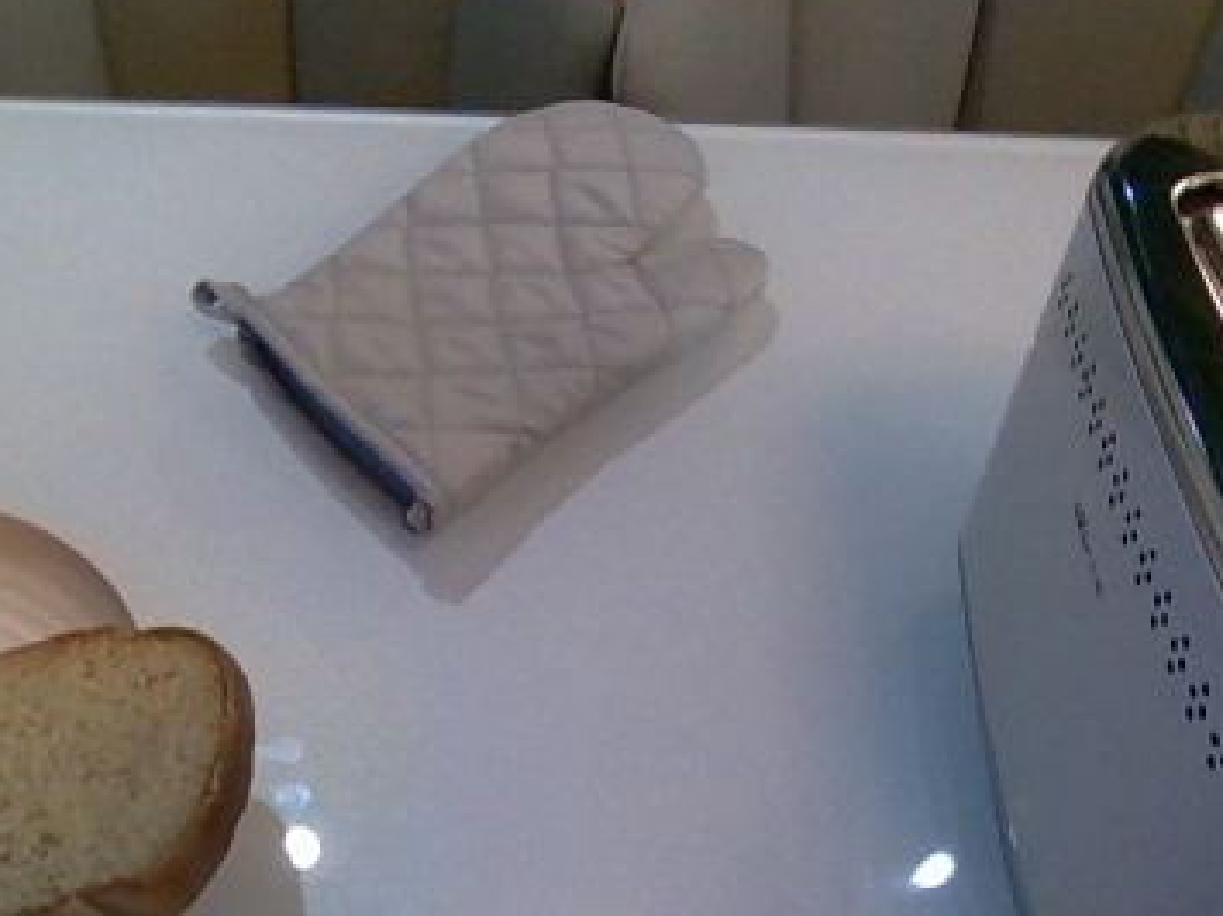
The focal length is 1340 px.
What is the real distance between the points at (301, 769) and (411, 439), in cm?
13.9
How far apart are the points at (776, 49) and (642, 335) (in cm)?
36.8
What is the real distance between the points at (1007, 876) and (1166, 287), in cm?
18.9
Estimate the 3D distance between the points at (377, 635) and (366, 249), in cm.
20.1
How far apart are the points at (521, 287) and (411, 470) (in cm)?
12.2
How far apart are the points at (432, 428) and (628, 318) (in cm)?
11.2
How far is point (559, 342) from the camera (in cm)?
57.0
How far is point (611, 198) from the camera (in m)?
0.642
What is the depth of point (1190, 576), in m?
0.305
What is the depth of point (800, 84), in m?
0.846
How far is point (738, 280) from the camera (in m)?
0.612
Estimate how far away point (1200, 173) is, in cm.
38.0
